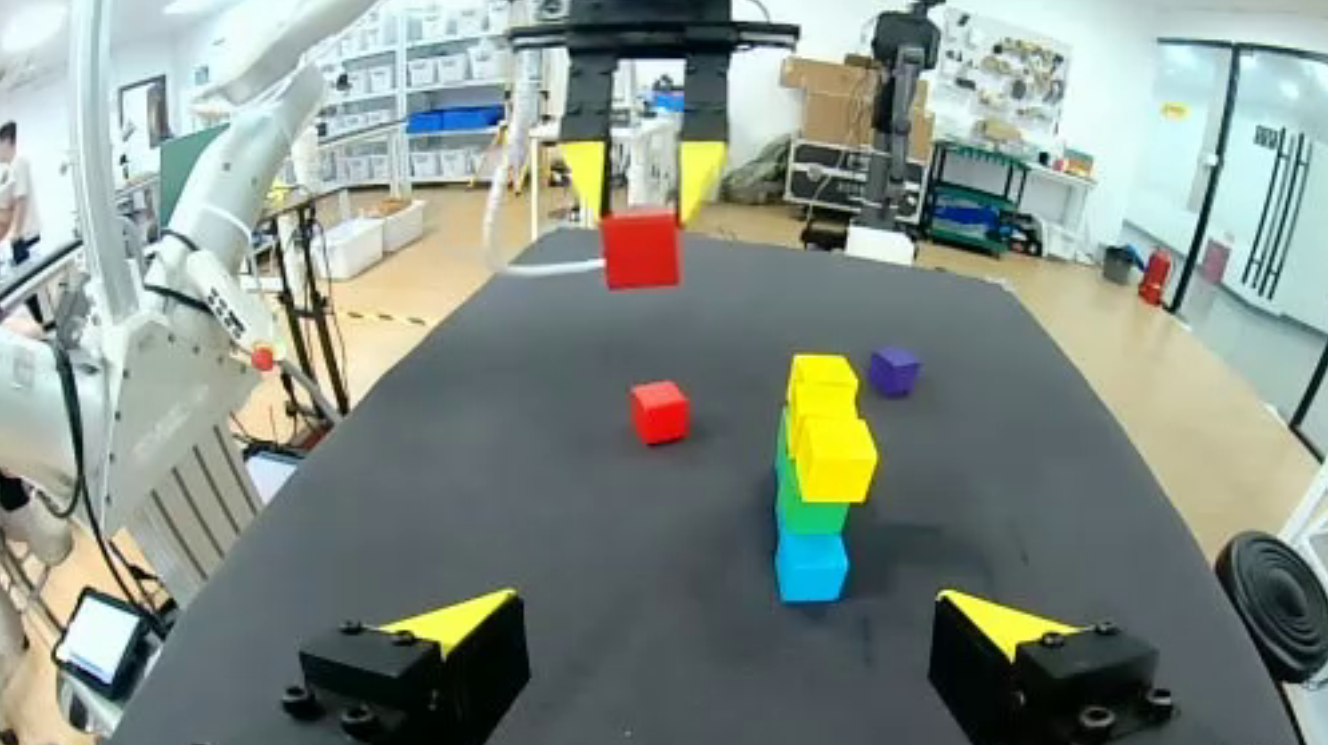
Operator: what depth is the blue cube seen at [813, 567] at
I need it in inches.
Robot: 10.7 in
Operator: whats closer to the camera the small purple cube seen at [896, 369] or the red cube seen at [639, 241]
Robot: The red cube
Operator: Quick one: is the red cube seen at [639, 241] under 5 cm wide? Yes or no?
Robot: Yes
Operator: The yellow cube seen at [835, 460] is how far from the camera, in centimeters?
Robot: 25.3 cm
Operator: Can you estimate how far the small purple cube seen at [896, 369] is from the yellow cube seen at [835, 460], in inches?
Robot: 9.0 in
